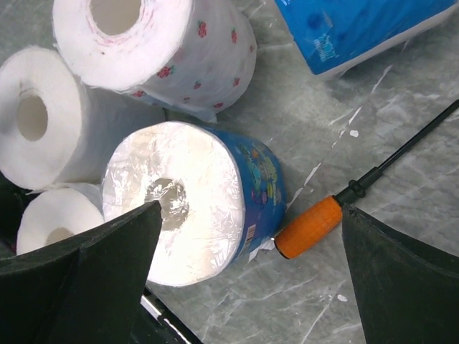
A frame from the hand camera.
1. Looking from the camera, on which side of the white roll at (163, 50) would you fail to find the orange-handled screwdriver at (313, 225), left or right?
Left
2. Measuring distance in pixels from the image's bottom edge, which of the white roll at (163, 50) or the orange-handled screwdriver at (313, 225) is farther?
The white roll
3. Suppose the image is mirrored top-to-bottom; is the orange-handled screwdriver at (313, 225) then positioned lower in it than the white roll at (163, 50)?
No
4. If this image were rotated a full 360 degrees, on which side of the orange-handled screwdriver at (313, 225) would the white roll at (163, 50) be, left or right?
Left
